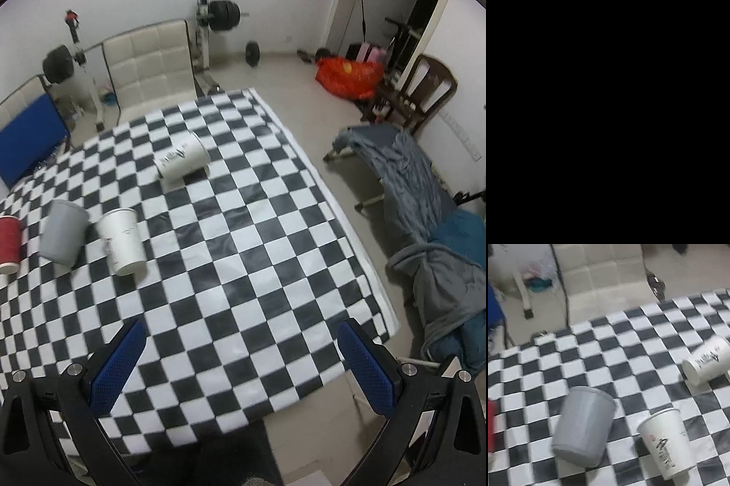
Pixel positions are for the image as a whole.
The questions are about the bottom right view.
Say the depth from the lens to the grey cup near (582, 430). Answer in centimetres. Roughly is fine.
34 centimetres
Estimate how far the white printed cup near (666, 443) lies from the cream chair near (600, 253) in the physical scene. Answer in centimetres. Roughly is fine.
100 centimetres
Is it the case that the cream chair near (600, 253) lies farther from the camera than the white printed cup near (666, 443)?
Yes
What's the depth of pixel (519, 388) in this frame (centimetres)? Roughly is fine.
50 centimetres
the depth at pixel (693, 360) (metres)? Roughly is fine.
0.43 metres
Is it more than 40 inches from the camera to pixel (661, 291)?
Yes
